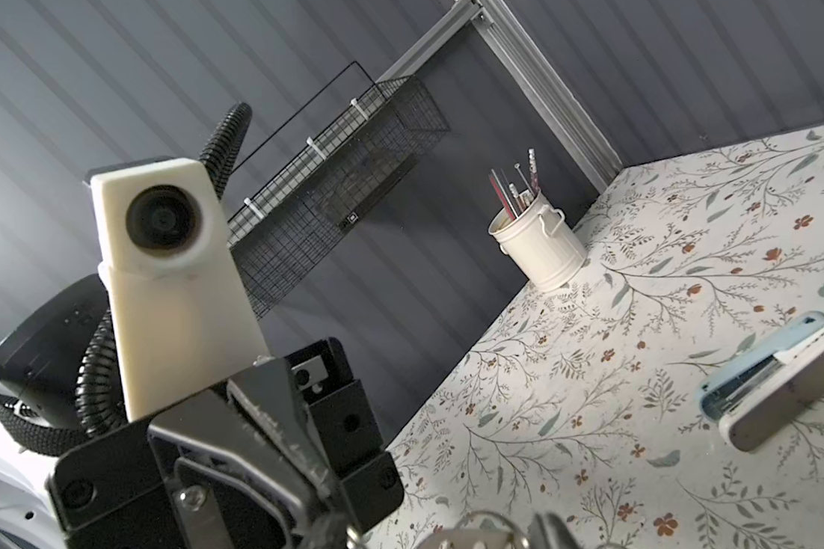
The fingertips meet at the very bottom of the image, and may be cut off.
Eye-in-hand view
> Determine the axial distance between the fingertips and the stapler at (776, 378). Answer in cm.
20 centimetres
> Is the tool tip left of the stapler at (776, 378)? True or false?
true
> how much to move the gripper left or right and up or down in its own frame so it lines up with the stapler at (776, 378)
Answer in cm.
23 centimetres to the right, 13 centimetres down
